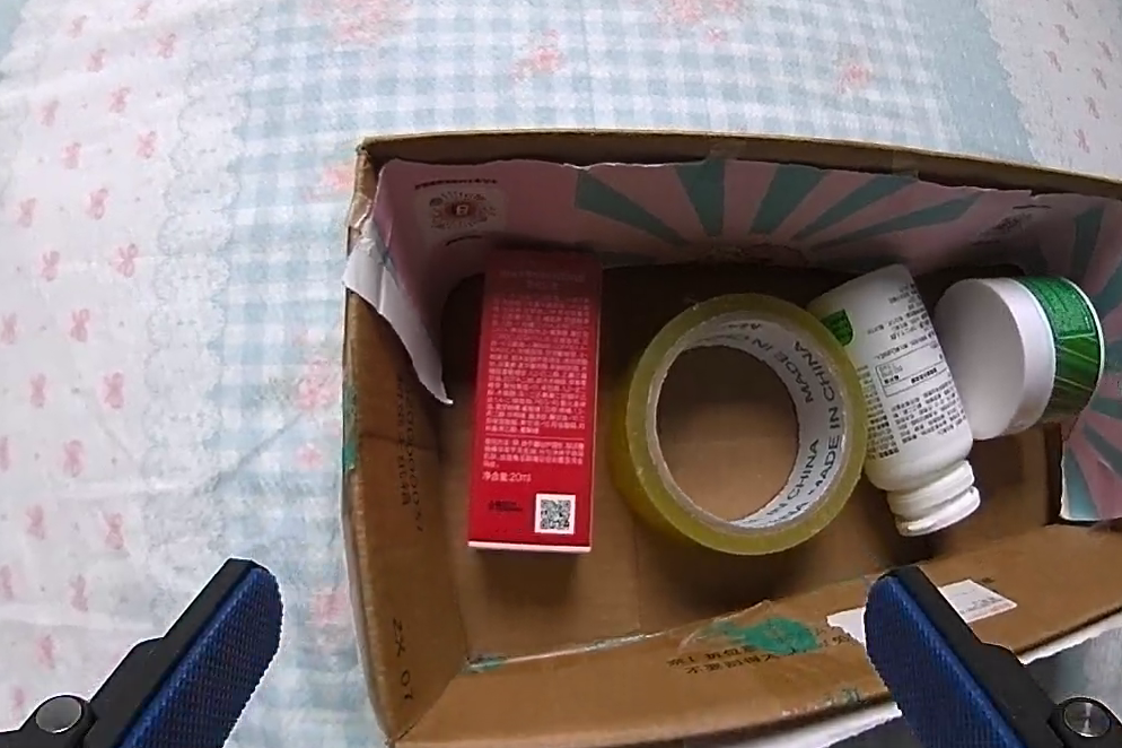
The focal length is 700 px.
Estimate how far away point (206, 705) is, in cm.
8.3
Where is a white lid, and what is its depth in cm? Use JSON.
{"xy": [1028, 358], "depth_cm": 23.4}
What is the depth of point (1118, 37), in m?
0.369
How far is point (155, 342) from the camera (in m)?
0.266
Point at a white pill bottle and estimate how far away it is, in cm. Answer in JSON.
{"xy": [904, 392], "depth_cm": 24.9}
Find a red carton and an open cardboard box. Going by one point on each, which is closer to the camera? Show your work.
Red carton: at (537, 415), depth ≈ 23.5 cm
Open cardboard box: at (622, 697), depth ≈ 19.0 cm
Comparison: 19.0 < 23.5
Answer: open cardboard box
